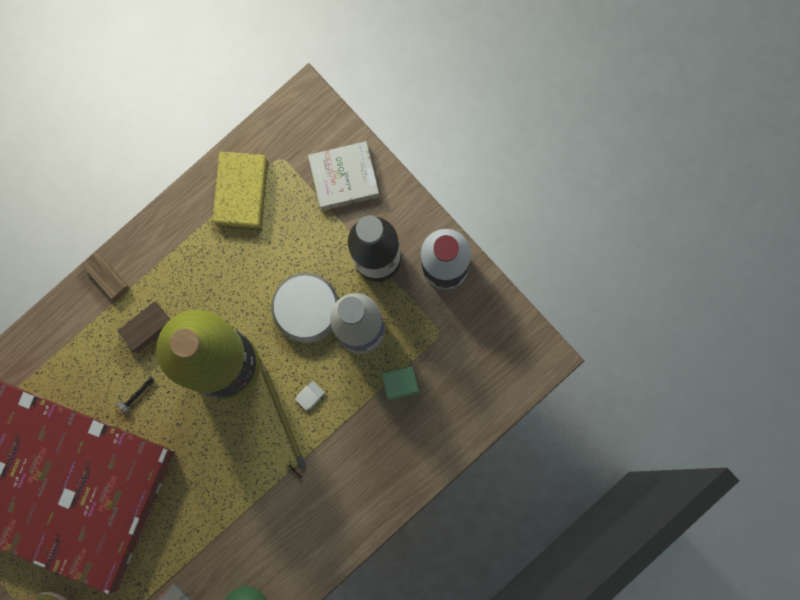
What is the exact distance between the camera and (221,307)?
191.6cm

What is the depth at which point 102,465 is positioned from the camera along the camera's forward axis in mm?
1841

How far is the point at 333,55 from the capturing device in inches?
103.62

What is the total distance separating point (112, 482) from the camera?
183.8 cm

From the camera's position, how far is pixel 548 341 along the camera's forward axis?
190.2 centimetres

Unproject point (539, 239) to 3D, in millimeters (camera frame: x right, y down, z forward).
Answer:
(239, -104, 2585)

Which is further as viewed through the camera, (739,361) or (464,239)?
(739,361)

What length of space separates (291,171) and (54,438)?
447 millimetres

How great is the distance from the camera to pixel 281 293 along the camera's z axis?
1880 millimetres

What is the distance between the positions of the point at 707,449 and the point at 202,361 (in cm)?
117.5

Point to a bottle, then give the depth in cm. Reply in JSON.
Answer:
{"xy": [374, 248], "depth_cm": 173.4}

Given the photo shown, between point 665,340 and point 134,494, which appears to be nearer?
point 134,494

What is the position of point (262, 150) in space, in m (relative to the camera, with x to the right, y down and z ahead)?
(-0.177, -0.192, 1.940)

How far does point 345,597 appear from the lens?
2.52 m

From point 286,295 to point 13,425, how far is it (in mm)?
369

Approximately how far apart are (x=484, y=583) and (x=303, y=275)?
2.795 ft

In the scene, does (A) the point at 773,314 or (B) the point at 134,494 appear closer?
(B) the point at 134,494

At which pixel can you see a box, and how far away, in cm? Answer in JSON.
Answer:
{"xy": [343, 176], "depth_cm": 190.5}

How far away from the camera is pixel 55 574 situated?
188.1cm
